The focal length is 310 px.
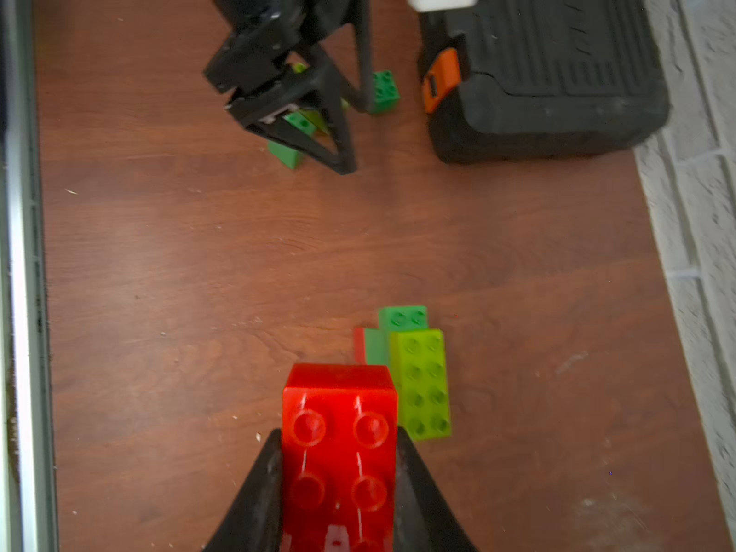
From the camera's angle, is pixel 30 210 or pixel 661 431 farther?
pixel 661 431

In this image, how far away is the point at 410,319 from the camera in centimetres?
23.2

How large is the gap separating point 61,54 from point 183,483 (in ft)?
1.22

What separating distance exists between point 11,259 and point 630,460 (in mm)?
676

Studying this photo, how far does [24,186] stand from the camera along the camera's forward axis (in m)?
0.23

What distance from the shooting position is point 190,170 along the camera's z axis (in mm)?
277

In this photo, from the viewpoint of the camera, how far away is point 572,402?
0.39m

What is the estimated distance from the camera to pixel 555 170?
42.1 cm

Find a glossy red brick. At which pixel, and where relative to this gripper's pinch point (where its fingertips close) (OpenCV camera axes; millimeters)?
[339, 392], offset (0, -19, -10)

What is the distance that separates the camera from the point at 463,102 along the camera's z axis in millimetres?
302

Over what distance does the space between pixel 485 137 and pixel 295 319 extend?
246mm

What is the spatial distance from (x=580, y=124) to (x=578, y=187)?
0.11 m

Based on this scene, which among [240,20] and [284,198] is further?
[284,198]

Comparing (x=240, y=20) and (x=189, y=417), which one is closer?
(x=240, y=20)

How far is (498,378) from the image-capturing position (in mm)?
363

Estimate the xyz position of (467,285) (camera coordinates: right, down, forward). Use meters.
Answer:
(0.109, 0.010, 0.361)

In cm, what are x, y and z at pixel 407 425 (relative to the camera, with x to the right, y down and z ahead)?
(2.4, 8.8, 20.2)

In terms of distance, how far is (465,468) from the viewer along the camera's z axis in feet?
1.11
